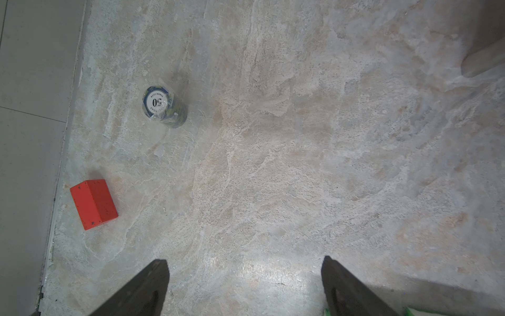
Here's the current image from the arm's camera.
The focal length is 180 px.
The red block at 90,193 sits 248 mm from the gripper's fingertips.
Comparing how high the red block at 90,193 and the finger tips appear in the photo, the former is higher.
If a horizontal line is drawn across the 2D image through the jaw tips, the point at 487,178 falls above it.
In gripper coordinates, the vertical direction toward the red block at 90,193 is down.
